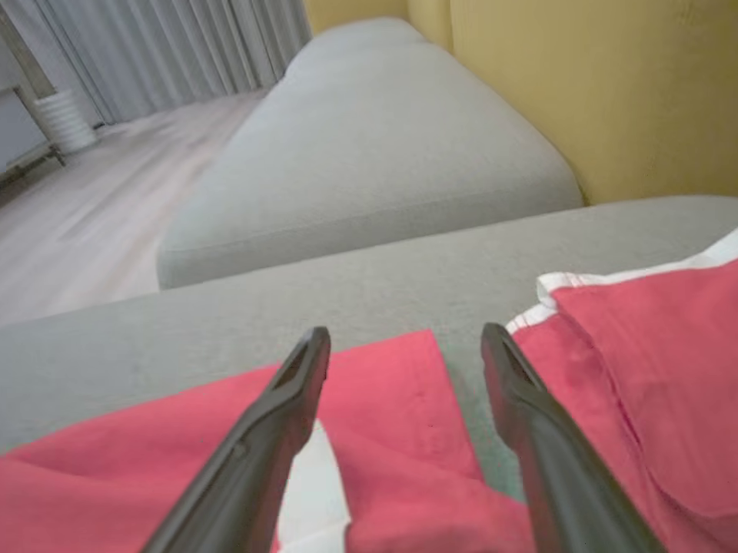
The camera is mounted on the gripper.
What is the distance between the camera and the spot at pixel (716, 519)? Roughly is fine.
0.08 metres

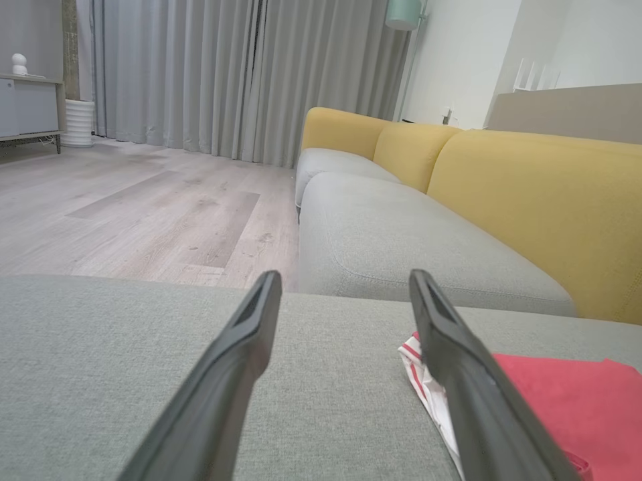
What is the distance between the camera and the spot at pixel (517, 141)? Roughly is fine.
1.07 metres

